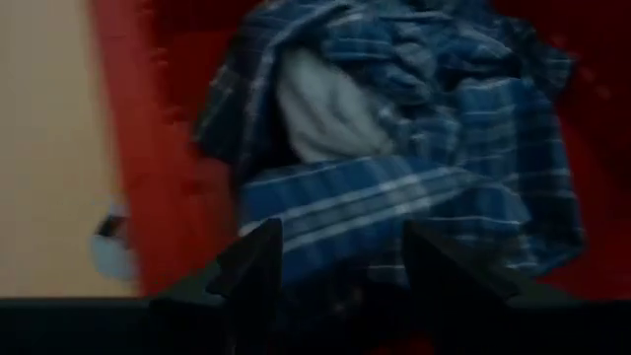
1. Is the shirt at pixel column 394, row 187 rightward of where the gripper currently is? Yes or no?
Yes
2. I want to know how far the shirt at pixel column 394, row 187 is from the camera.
7.8 inches
